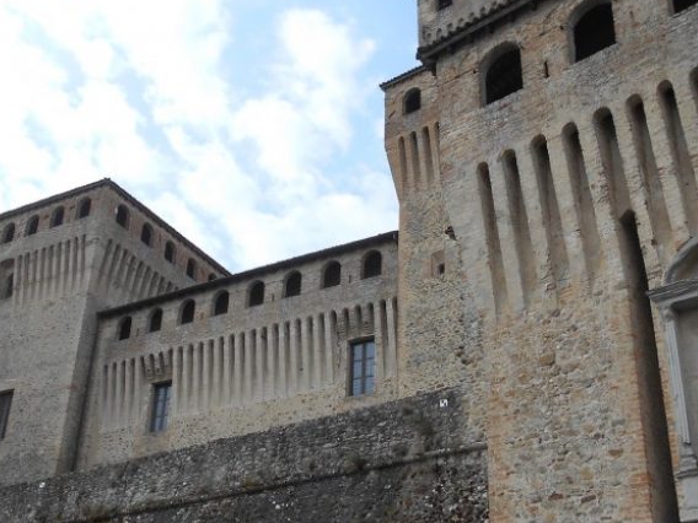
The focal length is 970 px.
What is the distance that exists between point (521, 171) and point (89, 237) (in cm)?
2273

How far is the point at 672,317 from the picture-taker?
39.1 ft

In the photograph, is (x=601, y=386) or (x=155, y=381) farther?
(x=155, y=381)

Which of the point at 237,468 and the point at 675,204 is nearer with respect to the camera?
the point at 675,204

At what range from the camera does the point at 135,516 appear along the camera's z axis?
18.1m

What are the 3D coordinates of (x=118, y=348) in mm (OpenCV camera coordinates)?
(-7674, 2885, 31784)

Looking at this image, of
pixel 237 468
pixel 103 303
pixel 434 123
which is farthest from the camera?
pixel 103 303

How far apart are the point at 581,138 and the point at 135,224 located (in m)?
24.6

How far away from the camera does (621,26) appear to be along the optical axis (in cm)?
1396

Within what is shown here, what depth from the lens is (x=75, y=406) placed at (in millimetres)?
30907

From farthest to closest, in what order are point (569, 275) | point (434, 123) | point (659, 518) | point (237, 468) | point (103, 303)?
1. point (103, 303)
2. point (434, 123)
3. point (237, 468)
4. point (569, 275)
5. point (659, 518)

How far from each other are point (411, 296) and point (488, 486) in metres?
12.2

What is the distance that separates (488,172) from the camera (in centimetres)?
1448

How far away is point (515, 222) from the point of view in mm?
13945

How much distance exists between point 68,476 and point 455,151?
10.8 m

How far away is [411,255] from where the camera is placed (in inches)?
1008

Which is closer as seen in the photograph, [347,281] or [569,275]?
[569,275]

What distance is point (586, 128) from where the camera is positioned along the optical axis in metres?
13.6

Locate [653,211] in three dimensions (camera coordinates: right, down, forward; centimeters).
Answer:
(385, -63, 1261)

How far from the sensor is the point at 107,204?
34.3 metres

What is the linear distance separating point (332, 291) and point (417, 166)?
4414mm

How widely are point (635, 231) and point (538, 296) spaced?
1.51 m

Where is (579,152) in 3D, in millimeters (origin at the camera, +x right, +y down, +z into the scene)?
(3194, -1509, 13766)
